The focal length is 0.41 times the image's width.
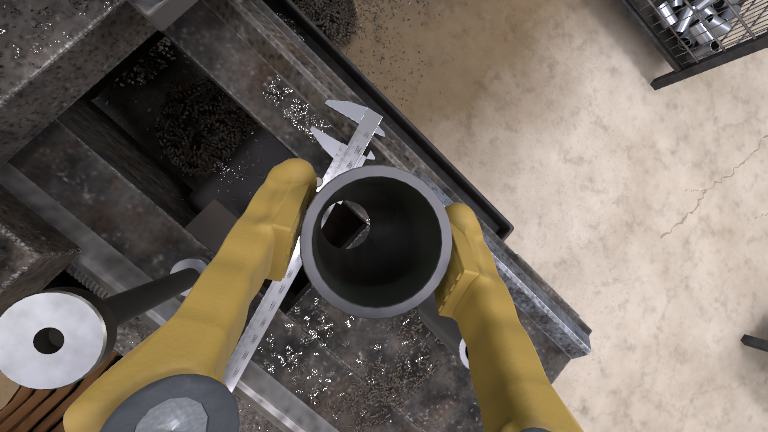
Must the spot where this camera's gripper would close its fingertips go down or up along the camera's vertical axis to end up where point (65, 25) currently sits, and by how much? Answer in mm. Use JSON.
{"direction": "up", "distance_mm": 164}

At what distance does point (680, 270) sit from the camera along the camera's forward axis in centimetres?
155.5

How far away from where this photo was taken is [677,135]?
61.25 inches

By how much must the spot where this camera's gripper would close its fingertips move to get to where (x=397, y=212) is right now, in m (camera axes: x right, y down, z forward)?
(0.011, -0.001, 0.031)

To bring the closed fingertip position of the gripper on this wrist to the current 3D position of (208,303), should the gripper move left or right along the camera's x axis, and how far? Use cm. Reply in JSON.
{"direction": "left", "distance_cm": 3.2}

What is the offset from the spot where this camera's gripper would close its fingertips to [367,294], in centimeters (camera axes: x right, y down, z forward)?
(-0.2, 3.0, -1.2)

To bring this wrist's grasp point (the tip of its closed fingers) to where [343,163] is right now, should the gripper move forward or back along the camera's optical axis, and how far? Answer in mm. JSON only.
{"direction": "forward", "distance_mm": 248}

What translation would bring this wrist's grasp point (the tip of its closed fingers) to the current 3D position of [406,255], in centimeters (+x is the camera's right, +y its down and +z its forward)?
(1.4, 1.8, 1.4)

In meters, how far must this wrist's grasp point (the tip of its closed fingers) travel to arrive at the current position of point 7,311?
0.20

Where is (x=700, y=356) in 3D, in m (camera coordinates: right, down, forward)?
(1.495, 0.664, 1.573)

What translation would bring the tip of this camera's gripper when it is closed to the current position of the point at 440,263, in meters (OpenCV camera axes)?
(0.023, 0.016, -0.025)

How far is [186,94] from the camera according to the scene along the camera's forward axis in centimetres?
70.2

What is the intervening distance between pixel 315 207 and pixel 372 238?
15.7 centimetres

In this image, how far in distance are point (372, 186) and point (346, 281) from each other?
4.1 centimetres

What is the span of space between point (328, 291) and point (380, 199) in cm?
8.5

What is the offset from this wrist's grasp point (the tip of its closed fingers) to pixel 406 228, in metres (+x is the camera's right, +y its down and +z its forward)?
(0.015, 0.007, 0.023)

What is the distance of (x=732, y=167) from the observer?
5.292 ft

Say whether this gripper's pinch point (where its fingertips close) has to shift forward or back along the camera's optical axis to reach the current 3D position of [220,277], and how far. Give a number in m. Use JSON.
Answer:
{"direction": "back", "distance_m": 0.061}

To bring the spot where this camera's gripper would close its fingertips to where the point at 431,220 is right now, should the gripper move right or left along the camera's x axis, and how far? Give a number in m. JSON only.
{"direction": "right", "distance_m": 0.021}

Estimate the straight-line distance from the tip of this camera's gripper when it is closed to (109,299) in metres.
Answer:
0.20
